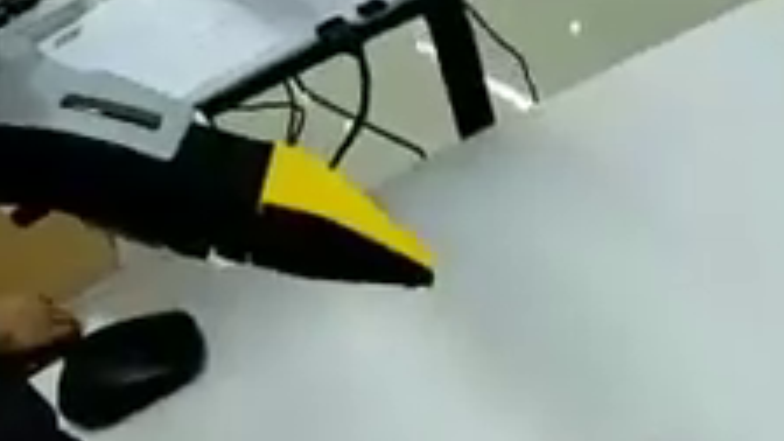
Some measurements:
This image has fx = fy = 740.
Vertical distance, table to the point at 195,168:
0.202 metres
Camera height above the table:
0.278 metres
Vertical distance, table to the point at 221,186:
0.196 metres
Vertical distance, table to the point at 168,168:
0.204 metres
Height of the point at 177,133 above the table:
0.208 metres
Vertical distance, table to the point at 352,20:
0.147 metres
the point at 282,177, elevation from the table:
0.191 metres
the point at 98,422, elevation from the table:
0.000 metres
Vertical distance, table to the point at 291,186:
0.189 metres
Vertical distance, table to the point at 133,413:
0.000 metres
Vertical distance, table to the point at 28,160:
0.218 metres
